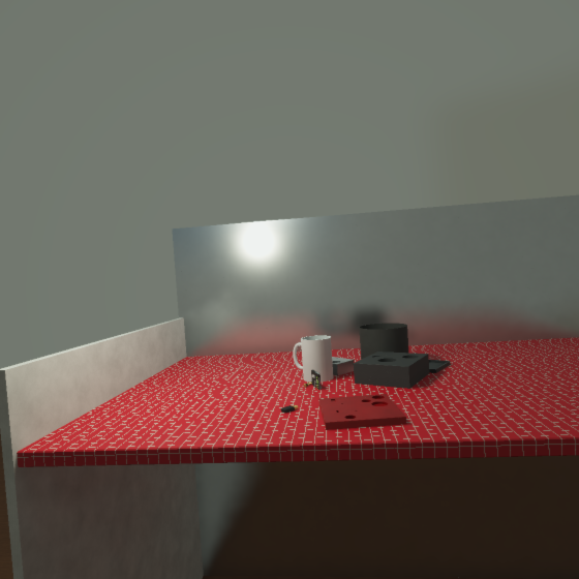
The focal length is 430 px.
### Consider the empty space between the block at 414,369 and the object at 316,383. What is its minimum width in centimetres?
Around 10 cm

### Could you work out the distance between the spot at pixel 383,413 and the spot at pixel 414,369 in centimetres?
Around 27 cm

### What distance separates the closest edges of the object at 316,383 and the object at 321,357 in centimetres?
Around 3 cm

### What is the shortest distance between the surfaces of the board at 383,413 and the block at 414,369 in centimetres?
Around 11 cm

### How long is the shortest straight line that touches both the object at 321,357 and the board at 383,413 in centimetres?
Around 20 cm

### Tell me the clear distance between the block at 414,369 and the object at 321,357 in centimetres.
Around 8 cm

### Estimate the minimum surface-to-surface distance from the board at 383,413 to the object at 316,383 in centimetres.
Around 12 cm

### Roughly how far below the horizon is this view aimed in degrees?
Around 2 degrees

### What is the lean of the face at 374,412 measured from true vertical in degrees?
Around 88 degrees

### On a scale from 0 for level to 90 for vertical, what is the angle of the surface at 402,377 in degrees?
Around 90 degrees

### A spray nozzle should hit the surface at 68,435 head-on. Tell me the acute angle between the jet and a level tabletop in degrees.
Around 90 degrees

